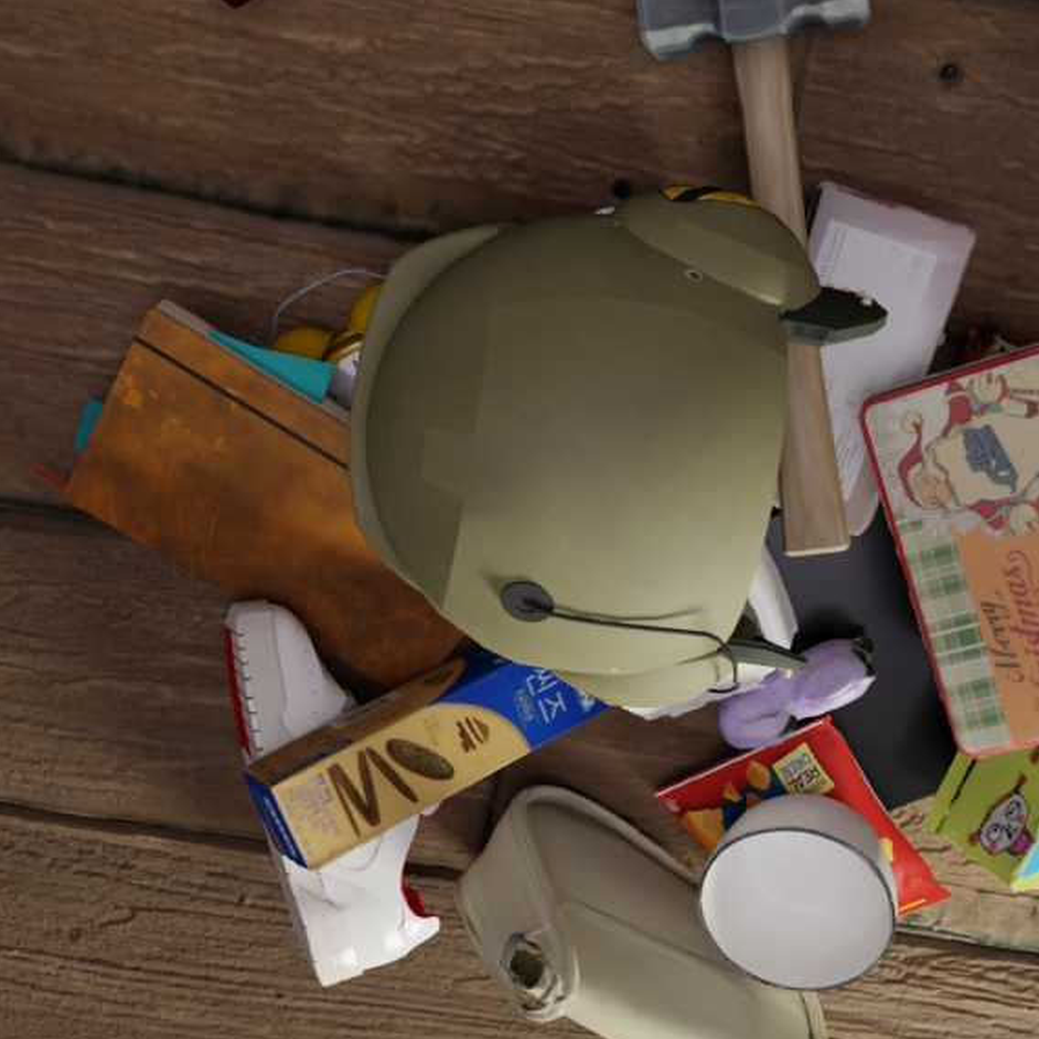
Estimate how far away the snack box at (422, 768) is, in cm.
95.4
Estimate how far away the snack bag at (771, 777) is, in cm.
103.6
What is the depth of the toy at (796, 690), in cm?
98.2
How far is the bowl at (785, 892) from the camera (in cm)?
98.3
